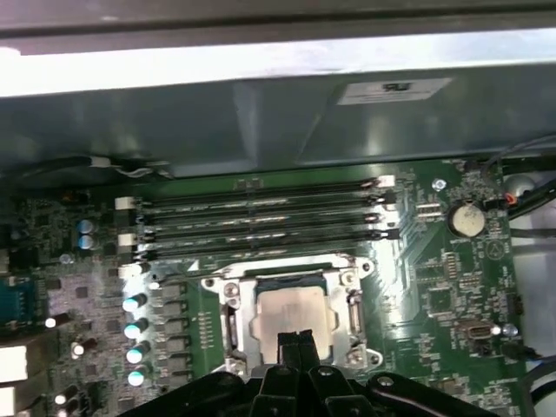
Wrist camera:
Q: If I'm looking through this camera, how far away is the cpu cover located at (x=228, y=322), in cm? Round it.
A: 20 cm.
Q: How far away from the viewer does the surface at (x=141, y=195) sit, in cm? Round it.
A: 20 cm.
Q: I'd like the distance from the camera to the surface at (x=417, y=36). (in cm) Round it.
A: 6 cm.
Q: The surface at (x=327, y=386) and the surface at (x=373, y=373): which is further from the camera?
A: The surface at (x=373, y=373).
